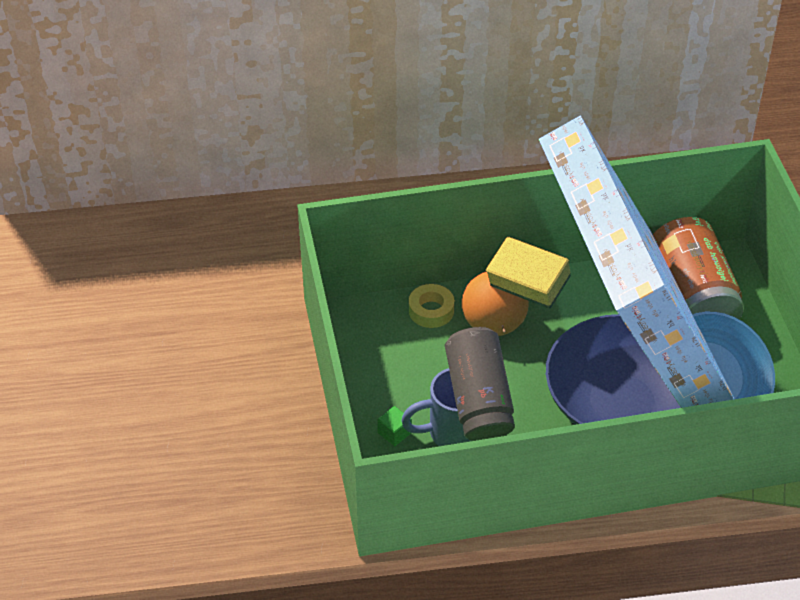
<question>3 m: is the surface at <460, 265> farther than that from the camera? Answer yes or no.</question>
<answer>no</answer>
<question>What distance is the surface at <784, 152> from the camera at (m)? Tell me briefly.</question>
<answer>Its depth is about 3.53 m.</answer>
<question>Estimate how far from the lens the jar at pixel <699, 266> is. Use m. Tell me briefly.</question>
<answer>Close to 2.00 m.</answer>
